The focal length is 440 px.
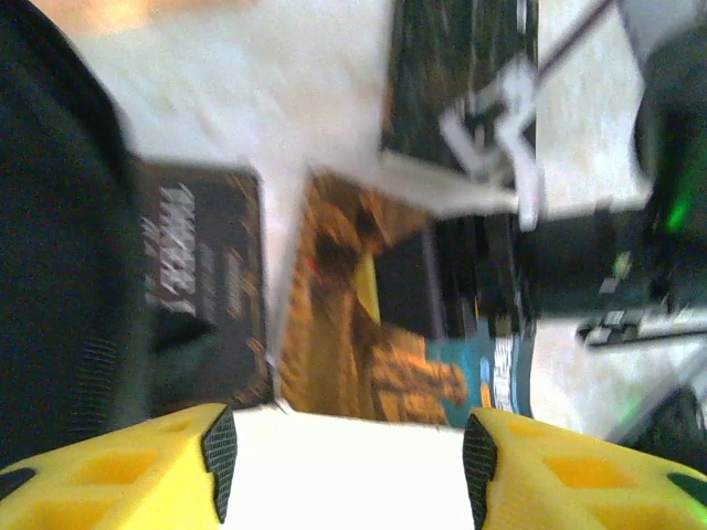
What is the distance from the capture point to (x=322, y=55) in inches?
12.40

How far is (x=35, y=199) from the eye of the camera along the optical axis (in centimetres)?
20.9

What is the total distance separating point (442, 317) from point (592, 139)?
35.7 cm

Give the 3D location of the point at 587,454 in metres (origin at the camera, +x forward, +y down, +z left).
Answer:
(0.071, 0.031, -0.040)

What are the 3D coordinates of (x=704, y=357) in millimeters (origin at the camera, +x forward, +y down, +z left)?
(495, 102, -412)

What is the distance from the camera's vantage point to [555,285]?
0.671 feet

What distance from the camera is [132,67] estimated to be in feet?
0.835

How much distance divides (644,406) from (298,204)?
1.324ft

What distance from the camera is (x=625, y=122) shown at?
0.486 meters

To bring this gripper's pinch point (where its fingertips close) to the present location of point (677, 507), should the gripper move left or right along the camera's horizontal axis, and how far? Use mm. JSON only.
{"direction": "right", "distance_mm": 43}

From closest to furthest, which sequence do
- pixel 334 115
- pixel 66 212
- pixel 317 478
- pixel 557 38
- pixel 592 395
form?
pixel 66 212
pixel 317 478
pixel 334 115
pixel 592 395
pixel 557 38

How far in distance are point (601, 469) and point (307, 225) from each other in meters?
0.237

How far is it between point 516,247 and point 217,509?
0.571 feet

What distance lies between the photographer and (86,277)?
21.4 cm

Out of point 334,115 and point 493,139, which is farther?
point 334,115

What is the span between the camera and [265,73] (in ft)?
0.961

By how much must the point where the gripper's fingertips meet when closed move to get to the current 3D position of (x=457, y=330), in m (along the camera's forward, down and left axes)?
(0.119, -0.004, -0.054)

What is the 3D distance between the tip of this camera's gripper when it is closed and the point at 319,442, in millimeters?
198

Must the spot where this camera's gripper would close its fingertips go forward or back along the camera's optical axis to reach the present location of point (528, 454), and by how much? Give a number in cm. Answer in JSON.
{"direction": "back", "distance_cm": 2.4}

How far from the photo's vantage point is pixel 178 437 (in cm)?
7.5

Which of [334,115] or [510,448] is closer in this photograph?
[510,448]

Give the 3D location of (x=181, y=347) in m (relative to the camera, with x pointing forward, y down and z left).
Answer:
(0.231, 0.042, 0.088)

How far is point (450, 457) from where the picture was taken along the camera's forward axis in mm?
319

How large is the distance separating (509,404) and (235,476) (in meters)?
0.211

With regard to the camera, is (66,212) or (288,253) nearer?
(66,212)

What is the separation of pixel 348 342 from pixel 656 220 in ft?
0.585

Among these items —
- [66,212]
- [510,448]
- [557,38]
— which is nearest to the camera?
[510,448]
